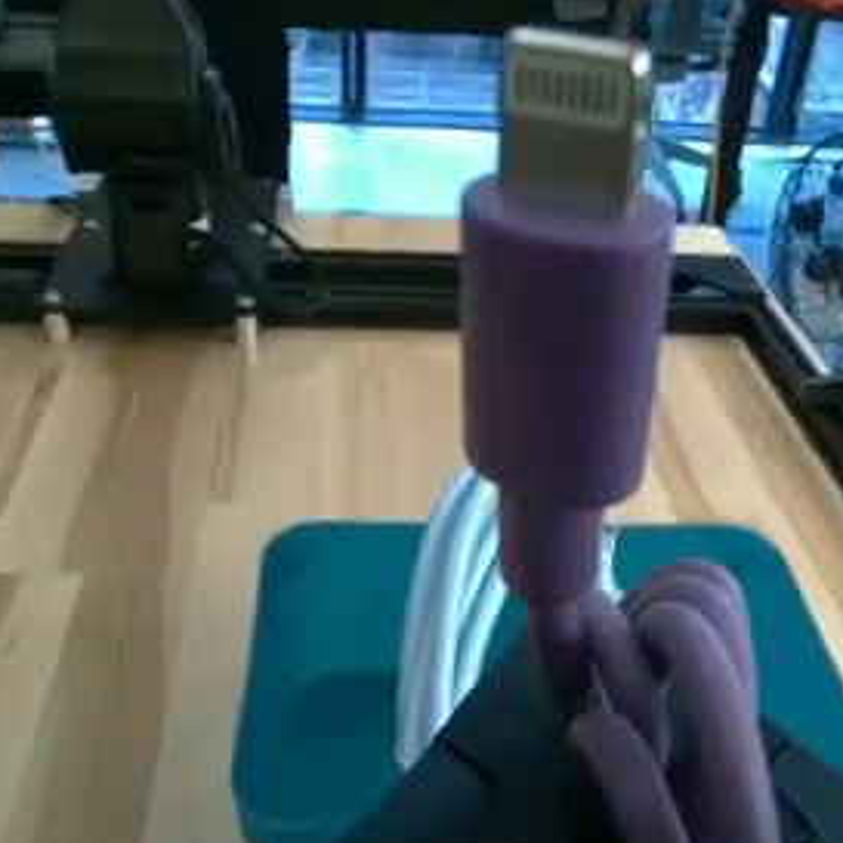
Q: camera to the silver plug at (557,60) distance pls
(Unit: cm) Round it. Say it as you would aloud.
A: seven centimetres
Q: How far should the jaws open to grab the silver plug at (557,60)? (Unit: cm) Round it. Say it as you would aloud.
A: one centimetre
Q: Distance of the teal bin at (316,770) from the lens? (Unit: cm) Round it. Say it as you would aloud.
A: thirty-five centimetres
